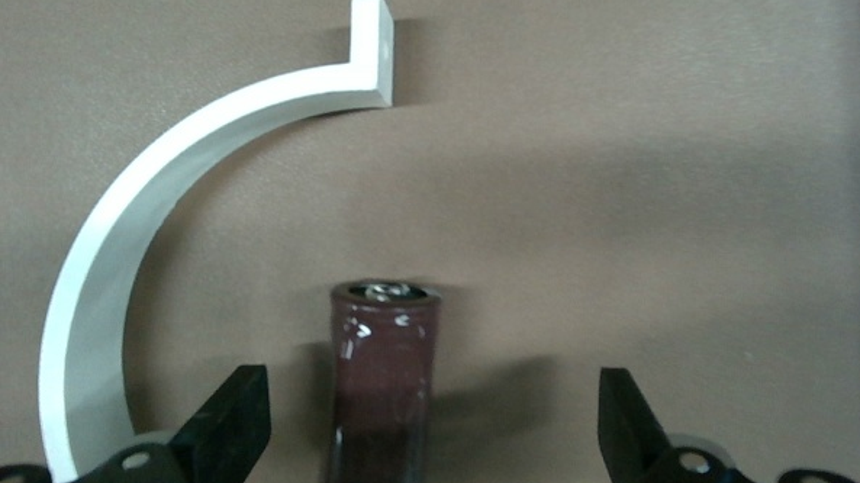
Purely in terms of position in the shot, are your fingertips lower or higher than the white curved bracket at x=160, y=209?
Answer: lower
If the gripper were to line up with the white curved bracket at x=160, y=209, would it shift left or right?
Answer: left
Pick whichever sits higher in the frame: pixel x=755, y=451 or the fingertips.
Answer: the fingertips
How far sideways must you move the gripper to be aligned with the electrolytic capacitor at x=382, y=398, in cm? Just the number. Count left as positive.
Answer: +1.2
